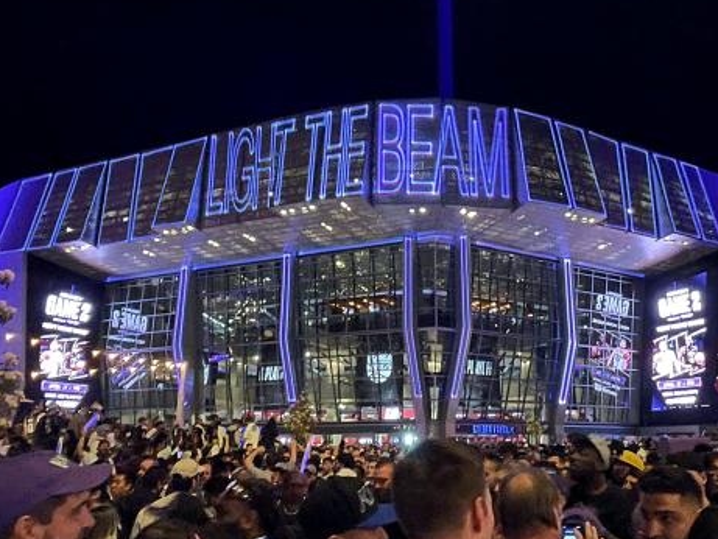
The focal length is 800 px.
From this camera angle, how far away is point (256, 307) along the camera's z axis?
195ft

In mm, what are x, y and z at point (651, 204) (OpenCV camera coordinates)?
(18579, -4116, 49886)

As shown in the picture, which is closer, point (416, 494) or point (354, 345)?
point (416, 494)

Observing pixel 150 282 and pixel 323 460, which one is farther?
pixel 150 282

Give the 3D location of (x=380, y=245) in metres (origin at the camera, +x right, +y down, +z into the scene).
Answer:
(1.53, -1.68, 54.35)

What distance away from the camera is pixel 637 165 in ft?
166

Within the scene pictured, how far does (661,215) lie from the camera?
163 feet

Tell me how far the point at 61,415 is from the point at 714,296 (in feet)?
136

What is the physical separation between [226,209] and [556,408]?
84.0ft

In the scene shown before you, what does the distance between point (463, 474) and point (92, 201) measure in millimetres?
55599

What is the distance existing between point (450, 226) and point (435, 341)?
739 centimetres

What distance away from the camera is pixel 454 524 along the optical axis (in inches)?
89.1

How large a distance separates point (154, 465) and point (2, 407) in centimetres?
730

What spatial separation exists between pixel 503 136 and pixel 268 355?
79.1 feet

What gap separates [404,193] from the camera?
44.4 m

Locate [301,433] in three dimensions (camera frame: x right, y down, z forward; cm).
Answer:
(-184, 532, 2658)

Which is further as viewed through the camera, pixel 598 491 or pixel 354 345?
pixel 354 345

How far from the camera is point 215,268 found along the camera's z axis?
61.3 meters

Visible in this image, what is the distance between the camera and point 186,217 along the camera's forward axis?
50.4 metres

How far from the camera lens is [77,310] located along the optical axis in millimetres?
60586

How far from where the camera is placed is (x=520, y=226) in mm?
49540

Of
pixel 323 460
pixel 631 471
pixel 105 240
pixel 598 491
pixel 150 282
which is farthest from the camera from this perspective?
pixel 150 282

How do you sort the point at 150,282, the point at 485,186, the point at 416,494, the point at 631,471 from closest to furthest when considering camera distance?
the point at 416,494, the point at 631,471, the point at 485,186, the point at 150,282
